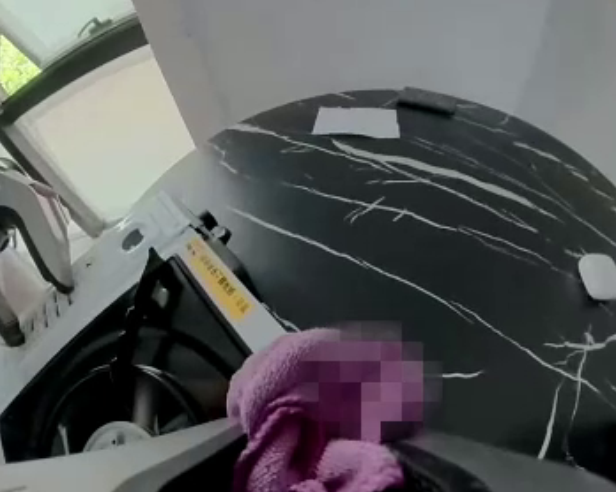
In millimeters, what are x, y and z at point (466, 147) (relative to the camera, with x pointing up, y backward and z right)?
(147, -351, 225)

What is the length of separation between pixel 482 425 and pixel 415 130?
0.391m

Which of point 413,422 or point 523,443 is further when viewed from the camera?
point 523,443

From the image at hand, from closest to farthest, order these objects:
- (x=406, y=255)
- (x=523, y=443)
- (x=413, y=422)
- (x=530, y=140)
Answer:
(x=413, y=422) → (x=523, y=443) → (x=406, y=255) → (x=530, y=140)

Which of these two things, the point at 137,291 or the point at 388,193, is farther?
the point at 388,193

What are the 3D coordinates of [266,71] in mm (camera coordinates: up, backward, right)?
(434, -616, -99)

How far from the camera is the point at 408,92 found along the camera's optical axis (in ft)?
1.482

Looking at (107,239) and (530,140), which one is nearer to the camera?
(107,239)

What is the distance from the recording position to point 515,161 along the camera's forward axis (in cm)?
32.6

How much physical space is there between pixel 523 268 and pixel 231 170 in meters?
0.381

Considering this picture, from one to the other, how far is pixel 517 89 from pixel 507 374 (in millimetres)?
921

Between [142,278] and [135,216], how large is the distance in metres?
0.096

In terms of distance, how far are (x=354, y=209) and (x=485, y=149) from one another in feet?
0.770

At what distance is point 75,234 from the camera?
1288 millimetres

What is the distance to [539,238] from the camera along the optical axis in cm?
24.7

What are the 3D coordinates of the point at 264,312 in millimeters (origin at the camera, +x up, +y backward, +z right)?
(-37, -146, -25)

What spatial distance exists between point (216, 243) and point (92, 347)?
0.115 m

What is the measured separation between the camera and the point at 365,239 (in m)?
0.270

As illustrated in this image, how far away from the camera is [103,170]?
3.637ft

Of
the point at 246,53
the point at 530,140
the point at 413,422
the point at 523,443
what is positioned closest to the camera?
the point at 413,422

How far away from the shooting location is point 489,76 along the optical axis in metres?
0.650

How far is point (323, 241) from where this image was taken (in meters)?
0.275

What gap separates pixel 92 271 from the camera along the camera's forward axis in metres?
0.183
